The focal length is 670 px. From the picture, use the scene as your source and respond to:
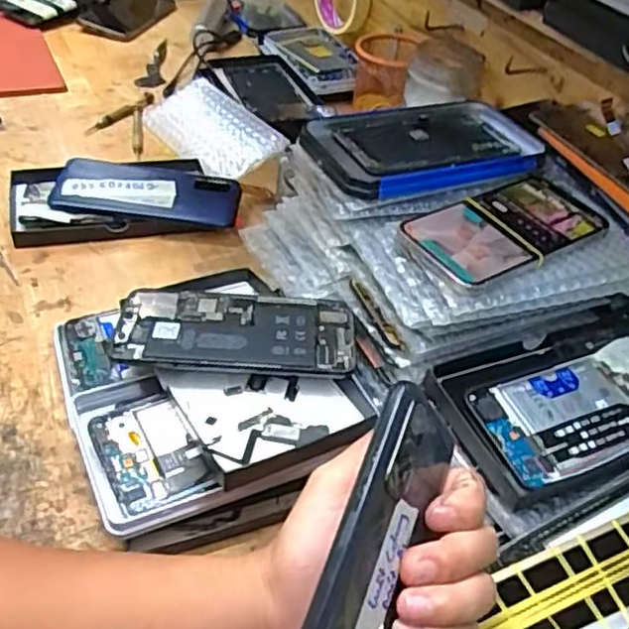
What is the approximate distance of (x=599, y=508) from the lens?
393mm

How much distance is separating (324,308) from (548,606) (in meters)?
0.231

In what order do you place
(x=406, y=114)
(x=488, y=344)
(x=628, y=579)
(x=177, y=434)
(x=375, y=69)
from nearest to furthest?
(x=628, y=579) < (x=177, y=434) < (x=488, y=344) < (x=406, y=114) < (x=375, y=69)

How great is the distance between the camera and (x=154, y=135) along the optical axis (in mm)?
724

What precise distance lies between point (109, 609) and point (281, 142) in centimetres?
50.5

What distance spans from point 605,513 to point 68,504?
12.36 inches

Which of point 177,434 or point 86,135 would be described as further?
point 86,135

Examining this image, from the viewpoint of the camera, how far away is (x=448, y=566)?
0.290 m

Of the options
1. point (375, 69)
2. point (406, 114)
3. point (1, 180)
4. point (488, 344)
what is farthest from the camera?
point (375, 69)

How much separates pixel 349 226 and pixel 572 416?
19.1 centimetres

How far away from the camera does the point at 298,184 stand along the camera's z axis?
520 mm

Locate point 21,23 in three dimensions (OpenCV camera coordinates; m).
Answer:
(-0.390, -0.388, 0.895)

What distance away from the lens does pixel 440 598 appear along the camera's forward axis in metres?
0.288

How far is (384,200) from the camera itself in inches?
17.93

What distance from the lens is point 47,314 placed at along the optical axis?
519 millimetres

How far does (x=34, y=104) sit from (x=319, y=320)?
0.491 m

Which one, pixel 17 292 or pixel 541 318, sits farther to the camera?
pixel 17 292

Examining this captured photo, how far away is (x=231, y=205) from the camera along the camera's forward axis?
62.5 cm

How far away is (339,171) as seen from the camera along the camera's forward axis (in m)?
0.461

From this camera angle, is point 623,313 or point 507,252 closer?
point 507,252

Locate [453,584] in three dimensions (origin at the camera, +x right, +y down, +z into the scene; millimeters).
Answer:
(61, 118, 294)

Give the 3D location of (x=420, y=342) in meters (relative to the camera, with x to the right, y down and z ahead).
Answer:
(0.067, 0.018, 0.424)

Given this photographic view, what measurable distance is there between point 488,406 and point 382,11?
589 millimetres
